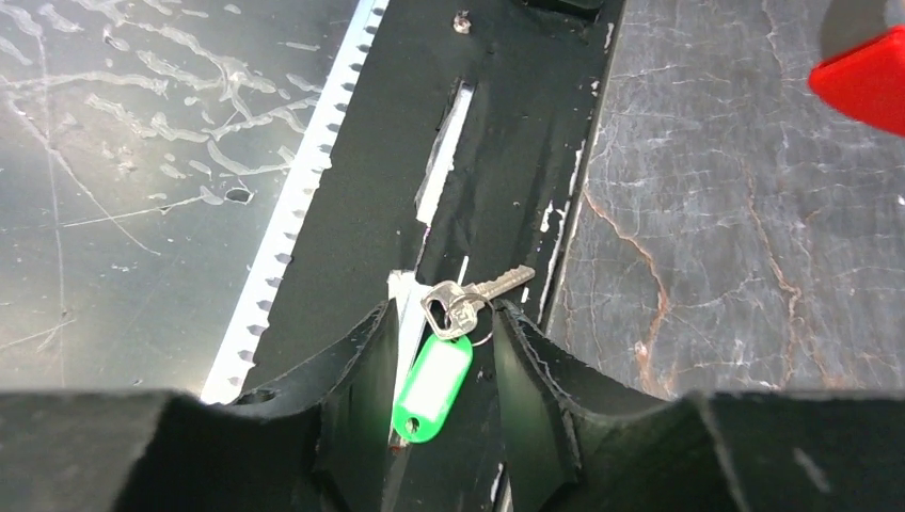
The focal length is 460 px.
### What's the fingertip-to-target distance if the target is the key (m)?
roughly 0.054 m

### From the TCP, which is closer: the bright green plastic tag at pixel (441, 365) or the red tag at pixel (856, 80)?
the bright green plastic tag

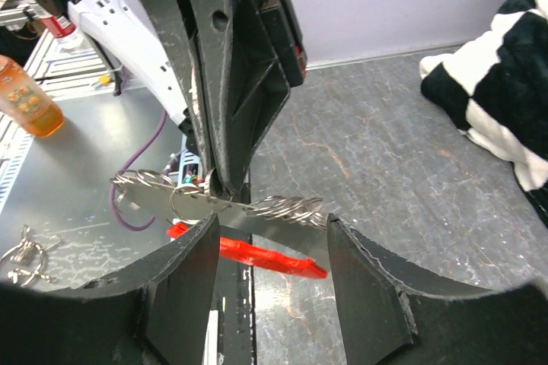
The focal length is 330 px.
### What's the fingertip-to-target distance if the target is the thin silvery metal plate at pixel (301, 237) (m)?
roughly 0.022 m

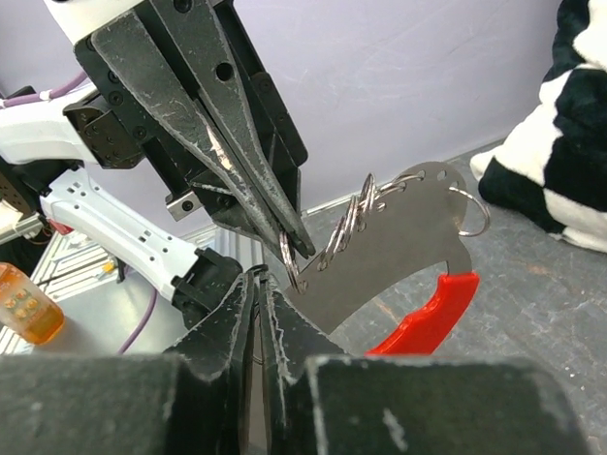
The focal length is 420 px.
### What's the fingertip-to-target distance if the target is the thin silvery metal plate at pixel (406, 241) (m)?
roughly 0.060 m

